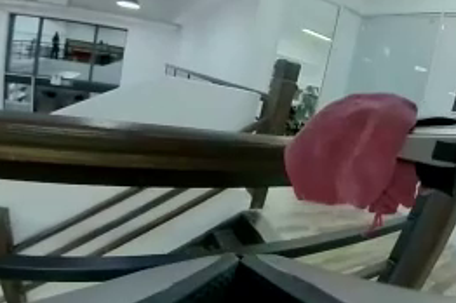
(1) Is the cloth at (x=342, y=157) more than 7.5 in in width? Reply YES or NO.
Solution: NO
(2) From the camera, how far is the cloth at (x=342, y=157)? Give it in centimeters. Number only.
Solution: 23.8
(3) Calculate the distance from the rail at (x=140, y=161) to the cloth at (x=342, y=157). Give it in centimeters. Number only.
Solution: 24.5
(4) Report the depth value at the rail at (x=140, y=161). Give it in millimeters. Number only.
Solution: 332
